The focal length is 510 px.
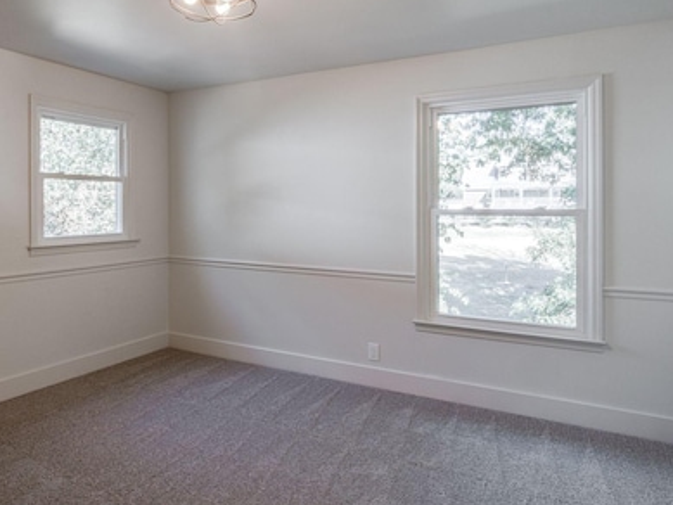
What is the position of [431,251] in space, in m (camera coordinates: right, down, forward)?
(0.67, -0.01, 3.84)

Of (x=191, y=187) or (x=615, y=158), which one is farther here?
(x=191, y=187)

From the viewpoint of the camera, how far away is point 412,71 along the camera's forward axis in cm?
376

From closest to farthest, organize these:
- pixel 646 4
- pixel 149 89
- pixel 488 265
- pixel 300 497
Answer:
pixel 300 497 < pixel 646 4 < pixel 488 265 < pixel 149 89

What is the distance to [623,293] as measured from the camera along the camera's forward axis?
10.9 ft

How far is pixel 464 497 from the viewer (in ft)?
8.35

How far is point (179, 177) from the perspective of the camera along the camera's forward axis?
475 centimetres

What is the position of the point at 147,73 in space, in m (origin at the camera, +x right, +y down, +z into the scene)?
(-1.57, -1.48, 4.02)

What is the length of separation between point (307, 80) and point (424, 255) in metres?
1.70

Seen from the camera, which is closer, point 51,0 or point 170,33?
point 51,0

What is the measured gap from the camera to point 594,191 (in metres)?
3.33

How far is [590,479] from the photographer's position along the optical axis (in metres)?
2.77

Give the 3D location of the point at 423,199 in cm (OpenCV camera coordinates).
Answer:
(61, -39, 379)

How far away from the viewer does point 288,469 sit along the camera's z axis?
8.84 ft

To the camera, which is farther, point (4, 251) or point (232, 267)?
point (232, 267)

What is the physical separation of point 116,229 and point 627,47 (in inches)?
155

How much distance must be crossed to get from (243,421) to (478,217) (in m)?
2.12

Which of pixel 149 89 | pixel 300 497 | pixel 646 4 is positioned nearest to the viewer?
pixel 300 497

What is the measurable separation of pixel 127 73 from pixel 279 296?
2261 millimetres

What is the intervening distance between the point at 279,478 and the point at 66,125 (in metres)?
3.13

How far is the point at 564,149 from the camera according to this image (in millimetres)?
3456

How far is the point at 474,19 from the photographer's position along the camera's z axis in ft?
10.0

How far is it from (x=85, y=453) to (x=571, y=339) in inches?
119
